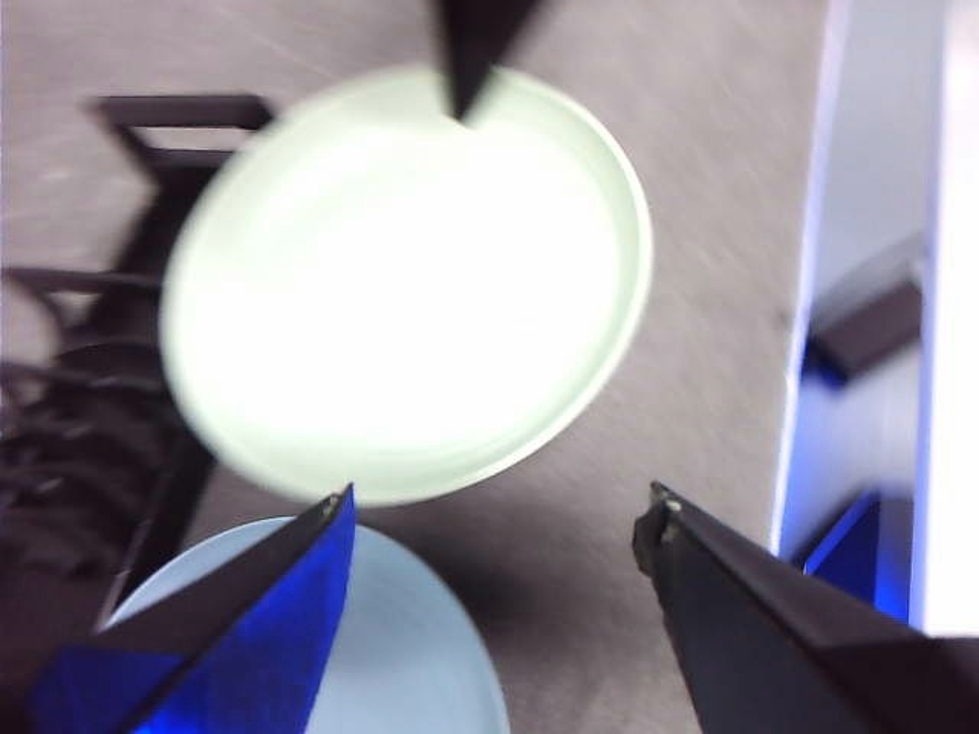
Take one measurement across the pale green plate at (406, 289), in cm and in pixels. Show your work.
True size ≈ 19.3 cm
Edge pixels: (177, 398), (632, 171)
Size in the image = sqrt((632 - 177)^2 + (398 - 171)^2) = 508 px
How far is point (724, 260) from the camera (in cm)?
33.2
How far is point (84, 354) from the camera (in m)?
0.336
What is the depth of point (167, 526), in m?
0.331
